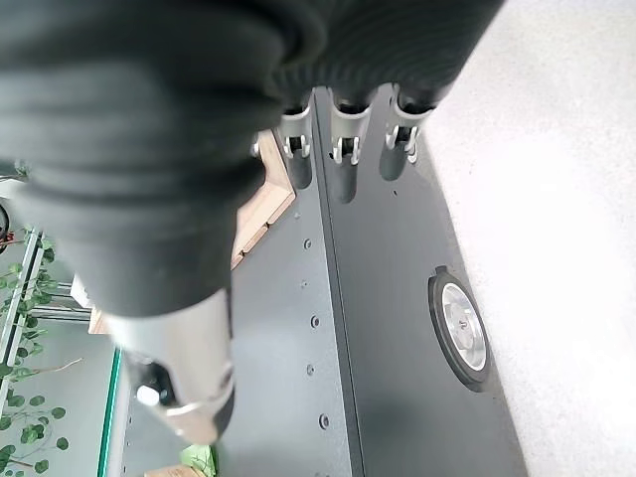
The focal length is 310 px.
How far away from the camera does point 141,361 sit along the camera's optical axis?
0.214 ft

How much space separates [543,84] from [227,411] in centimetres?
71.0

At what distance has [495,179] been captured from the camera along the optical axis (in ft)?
1.863

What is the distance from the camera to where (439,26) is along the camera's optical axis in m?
0.064

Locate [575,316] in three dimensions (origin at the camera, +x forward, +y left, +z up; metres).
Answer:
(0.446, -0.389, -0.090)

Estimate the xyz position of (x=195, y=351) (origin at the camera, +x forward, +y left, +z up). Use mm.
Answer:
(68, 23, -21)

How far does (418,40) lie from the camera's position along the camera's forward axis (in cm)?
6.7

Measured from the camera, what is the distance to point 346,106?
0.414 feet

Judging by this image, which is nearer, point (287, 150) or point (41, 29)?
point (41, 29)

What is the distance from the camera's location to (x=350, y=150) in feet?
0.511

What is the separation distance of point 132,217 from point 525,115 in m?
0.695

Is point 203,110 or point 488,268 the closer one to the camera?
point 203,110

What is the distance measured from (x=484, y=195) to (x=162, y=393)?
0.637 metres

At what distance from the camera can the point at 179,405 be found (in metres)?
0.076

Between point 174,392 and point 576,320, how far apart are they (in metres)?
0.563

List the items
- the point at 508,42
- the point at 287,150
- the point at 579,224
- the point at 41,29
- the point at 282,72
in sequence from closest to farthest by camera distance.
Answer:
the point at 41,29 < the point at 282,72 < the point at 287,150 < the point at 579,224 < the point at 508,42

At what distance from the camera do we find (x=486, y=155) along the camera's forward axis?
587 mm
